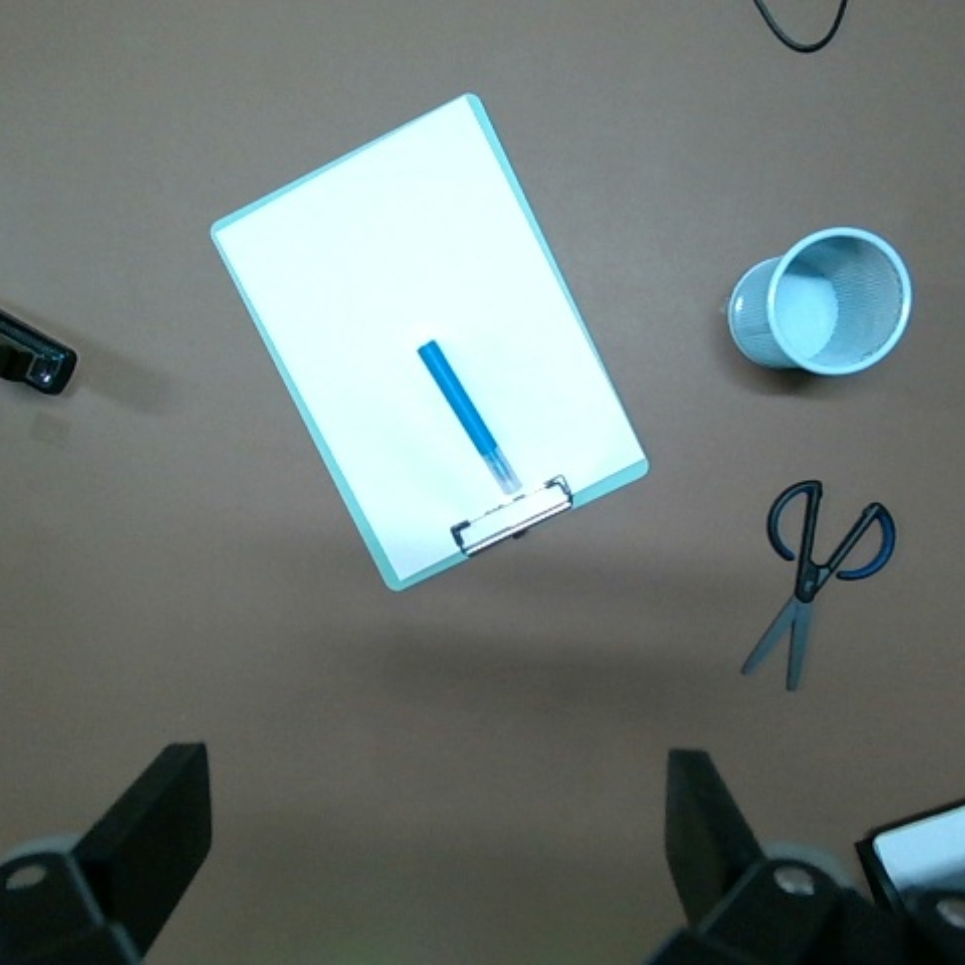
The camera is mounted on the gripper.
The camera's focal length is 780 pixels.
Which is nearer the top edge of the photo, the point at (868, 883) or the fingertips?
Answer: The fingertips are closer to the top edge than the point at (868, 883).
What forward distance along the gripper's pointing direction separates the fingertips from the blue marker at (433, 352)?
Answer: Looks like 42.2 cm.
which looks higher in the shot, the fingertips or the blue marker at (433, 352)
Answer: In the shot, the blue marker at (433, 352) appears higher than the fingertips.
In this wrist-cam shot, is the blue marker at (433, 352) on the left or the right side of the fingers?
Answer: From what I can see, left.
